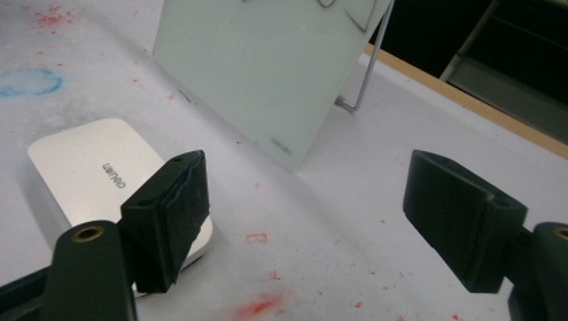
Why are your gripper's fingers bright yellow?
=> They aren't yellow; they're black.
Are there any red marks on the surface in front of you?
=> Yes, there are several.
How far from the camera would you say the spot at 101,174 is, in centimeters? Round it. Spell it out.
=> Eighteen centimetres
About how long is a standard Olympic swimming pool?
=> A standard Olympic swimming pool is 50 metres long.
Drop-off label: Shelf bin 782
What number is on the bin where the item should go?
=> 782
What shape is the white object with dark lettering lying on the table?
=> It is a flat rectangle with rounded corners.
